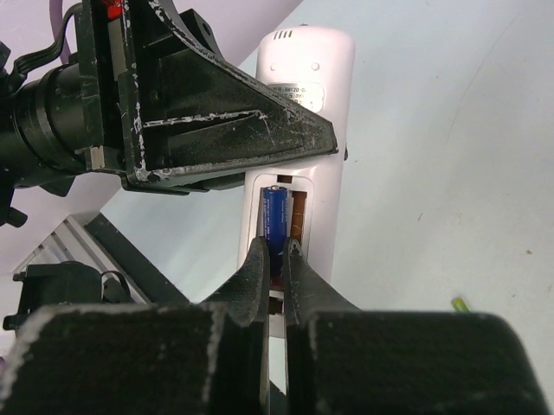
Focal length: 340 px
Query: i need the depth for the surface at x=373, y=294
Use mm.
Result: 349 mm.
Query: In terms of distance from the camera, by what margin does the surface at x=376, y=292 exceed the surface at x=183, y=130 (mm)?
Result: 198 mm.
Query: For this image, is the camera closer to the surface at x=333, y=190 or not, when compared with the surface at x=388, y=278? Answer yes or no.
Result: Yes.
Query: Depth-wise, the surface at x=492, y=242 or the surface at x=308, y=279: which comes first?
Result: The surface at x=308, y=279.
